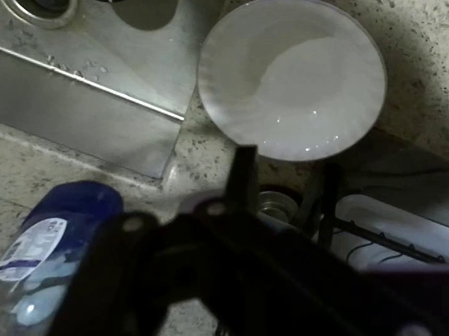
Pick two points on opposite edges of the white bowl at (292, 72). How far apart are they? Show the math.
Real span ≈ 17.8 cm
Edge pixels: (198, 78), (385, 78)
Span in pixels = 385 − 198 = 187 px
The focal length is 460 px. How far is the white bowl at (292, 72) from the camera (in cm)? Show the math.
Depth = focal length × real span / span in pixels = 460 × 17.8 / 187 = 43.8 cm
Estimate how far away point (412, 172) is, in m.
0.526
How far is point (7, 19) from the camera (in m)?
0.623
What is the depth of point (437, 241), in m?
0.508
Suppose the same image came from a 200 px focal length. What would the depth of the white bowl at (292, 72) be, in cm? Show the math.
Depth = focal length × real span / span in pixels = 200 × 17.8 / 187 = 19.0 cm
